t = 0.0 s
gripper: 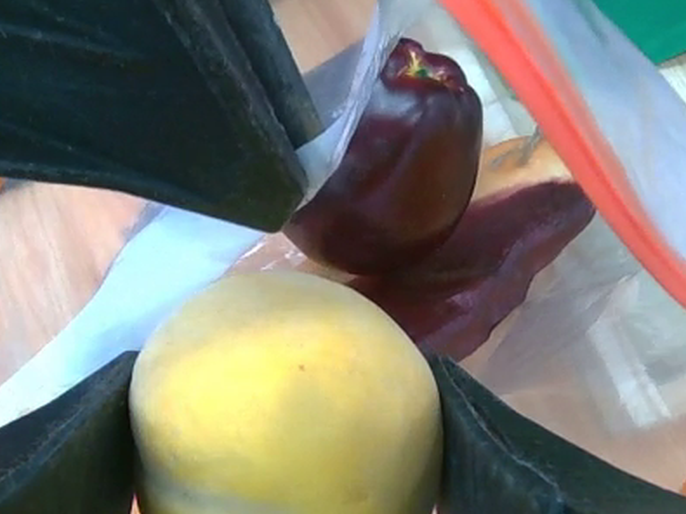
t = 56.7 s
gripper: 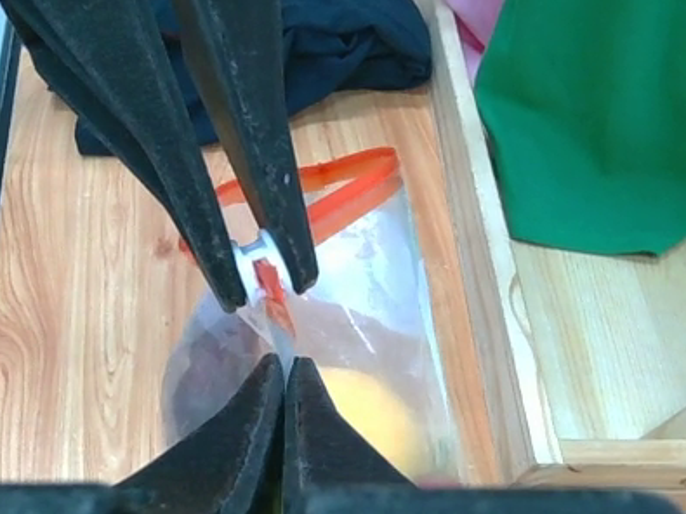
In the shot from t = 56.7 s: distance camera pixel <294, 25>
~53.1 centimetres
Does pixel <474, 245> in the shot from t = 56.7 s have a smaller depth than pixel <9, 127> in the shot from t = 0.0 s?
no
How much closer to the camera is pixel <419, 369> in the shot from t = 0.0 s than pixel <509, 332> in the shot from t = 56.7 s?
29.1 centimetres
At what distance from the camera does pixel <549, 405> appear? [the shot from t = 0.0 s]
~33.7 centimetres
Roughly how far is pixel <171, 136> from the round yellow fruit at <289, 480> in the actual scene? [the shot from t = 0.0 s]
~5.5 centimetres
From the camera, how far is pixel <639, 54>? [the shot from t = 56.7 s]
~46.0 centimetres
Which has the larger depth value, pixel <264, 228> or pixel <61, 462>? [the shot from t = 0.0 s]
pixel <264, 228>
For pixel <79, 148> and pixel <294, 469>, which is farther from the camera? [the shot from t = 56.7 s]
pixel <79, 148>
